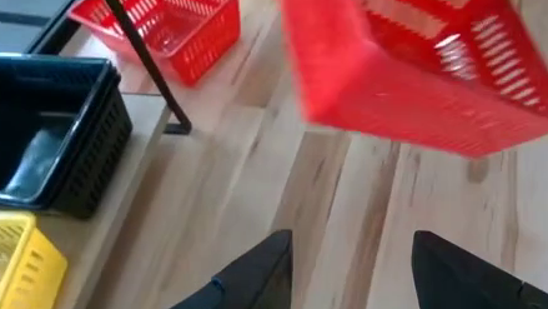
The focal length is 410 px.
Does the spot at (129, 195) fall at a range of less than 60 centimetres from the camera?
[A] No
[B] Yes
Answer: [B]
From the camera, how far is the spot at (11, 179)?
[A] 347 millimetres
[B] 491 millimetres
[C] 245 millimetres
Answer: [A]
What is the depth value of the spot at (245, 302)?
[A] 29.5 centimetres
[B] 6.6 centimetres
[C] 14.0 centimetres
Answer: [B]
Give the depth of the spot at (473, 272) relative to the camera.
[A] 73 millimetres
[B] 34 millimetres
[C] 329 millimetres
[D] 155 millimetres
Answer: [A]
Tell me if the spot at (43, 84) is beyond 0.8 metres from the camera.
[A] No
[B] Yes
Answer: [A]
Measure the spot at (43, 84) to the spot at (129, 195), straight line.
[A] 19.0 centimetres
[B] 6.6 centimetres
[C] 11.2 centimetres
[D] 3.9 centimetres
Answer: [C]
